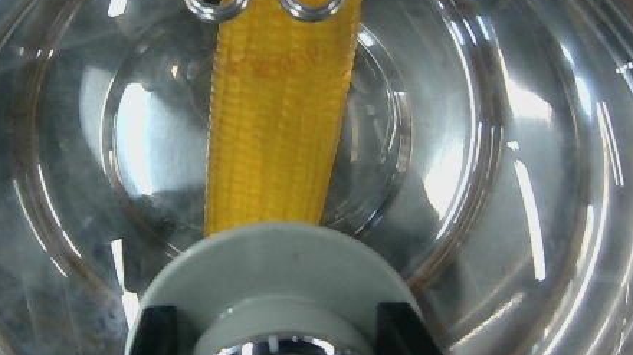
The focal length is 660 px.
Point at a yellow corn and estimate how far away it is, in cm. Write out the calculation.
Position in the image: (282, 68)
Edges: (213, 76), (345, 95)
Size in pixels = √((345 − 213)² + (95 − 76)²) = 133 px
True size ≈ 4.8 cm
Depth = focal length × true size / size in pixels = 660 × 4.8 / 133 = 23.8 cm
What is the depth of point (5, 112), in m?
0.238
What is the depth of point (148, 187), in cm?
28.9
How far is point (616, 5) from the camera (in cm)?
17.4
